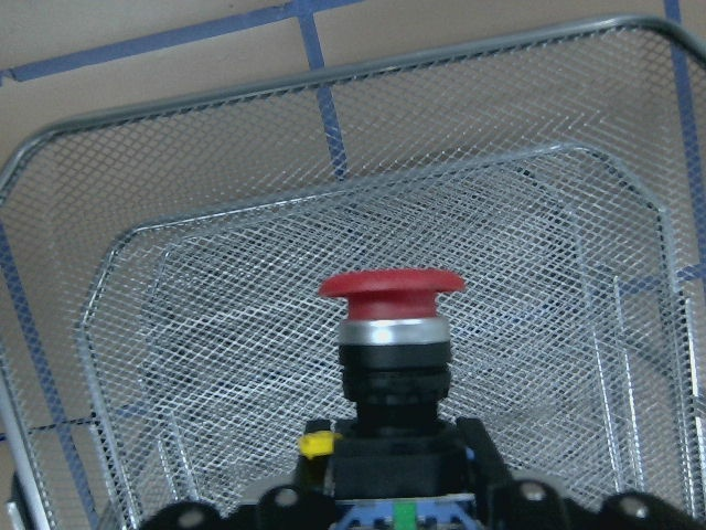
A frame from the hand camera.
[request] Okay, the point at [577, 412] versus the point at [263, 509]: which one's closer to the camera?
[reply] It's the point at [263, 509].
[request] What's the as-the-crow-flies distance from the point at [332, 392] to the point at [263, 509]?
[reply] It comes to 9.3 inches.
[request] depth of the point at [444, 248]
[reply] Somewhere near 13.8 inches.
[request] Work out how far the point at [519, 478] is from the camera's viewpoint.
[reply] Around 4.8 inches.
